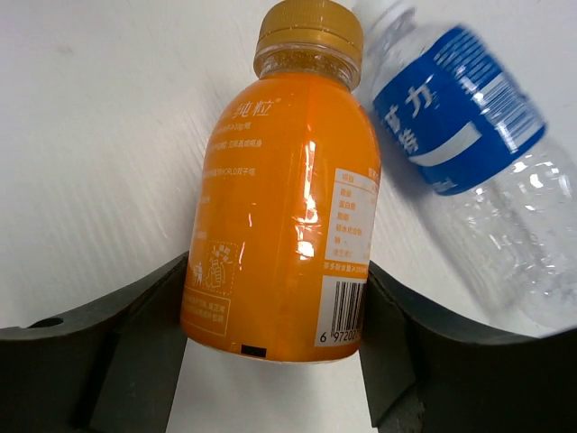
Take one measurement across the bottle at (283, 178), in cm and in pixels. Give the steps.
Physical size ≈ 5.7 cm
Endpoints: (203, 168), (377, 190)
Apparent size = √((377 − 203)² + (190 − 168)²) = 175 px
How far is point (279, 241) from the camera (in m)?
0.10
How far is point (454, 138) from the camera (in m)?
0.17
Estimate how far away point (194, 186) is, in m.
0.19
